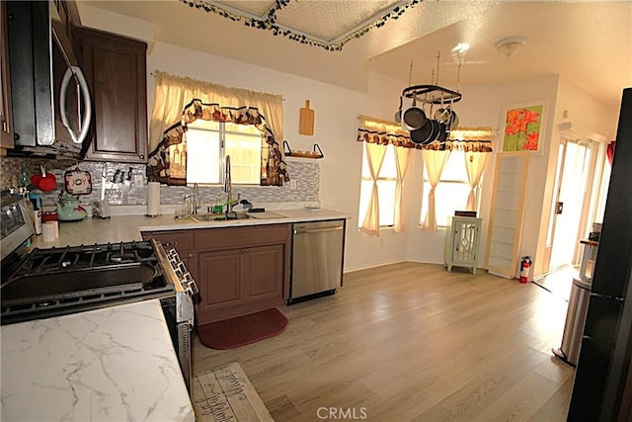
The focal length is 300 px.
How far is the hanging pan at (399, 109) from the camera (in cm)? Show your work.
Opposite edges: (400, 96), (399, 124)
True span: about 31.5 cm
Span in pixels = sqrt((400 - 399)^2 + (124 - 96)^2) = 28 px
Depth = focal length * true span / span in pixels = 300 * 31.5 / 28 = 337.5 cm
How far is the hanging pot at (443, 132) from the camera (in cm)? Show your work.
Opposite edges: (443, 122), (440, 142)
True span: about 22.6 cm
Span in pixels = sqrt((443 - 440)^2 + (142 - 122)^2) = 20 px
Depth = focal length * true span / span in pixels = 300 * 22.6 / 20 = 339.0 cm
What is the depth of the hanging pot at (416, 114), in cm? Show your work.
Opposite edges: (413, 97), (413, 130)
True span: about 35.8 cm
Span in pixels = 130 - 97 = 33 px
Depth = focal length * true span / span in pixels = 300 * 35.8 / 33 = 325.5 cm
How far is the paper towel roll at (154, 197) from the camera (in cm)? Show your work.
Opposite edges: (154, 182), (153, 216)
True span: about 30.6 cm
Span in pixels = sqrt((154 - 153)^2 + (216 - 182)^2) = 34 px
Depth = focal length * true span / span in pixels = 300 * 30.6 / 34 = 270.0 cm
